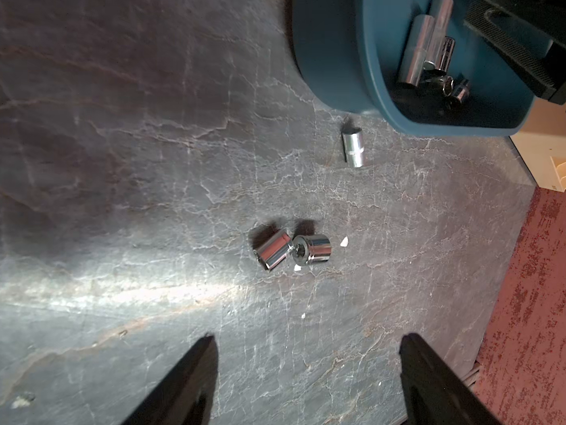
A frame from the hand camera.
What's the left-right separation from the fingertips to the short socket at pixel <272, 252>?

About 2 cm left.

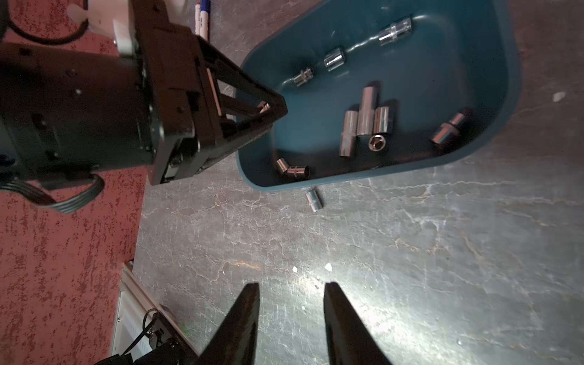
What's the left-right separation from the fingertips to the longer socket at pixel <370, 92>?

About 8 cm right.

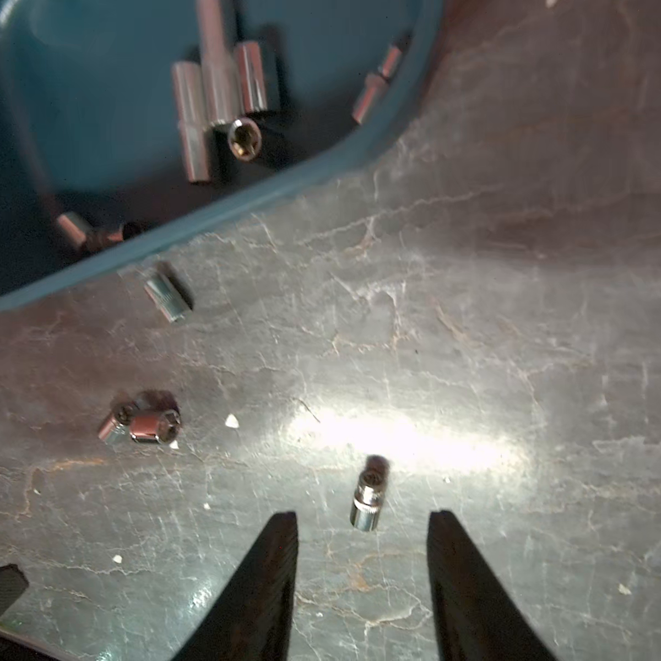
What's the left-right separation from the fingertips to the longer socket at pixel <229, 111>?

About 6 cm left.

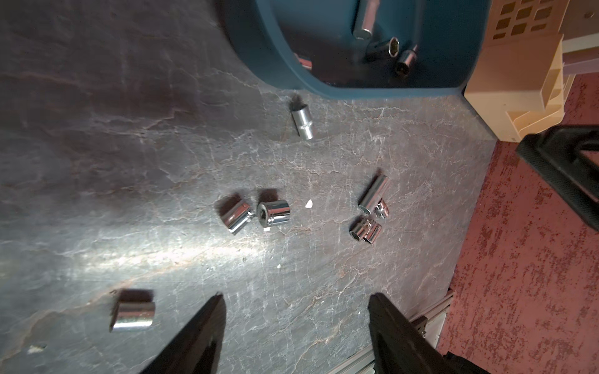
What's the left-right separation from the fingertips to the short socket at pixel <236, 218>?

About 4 cm left.

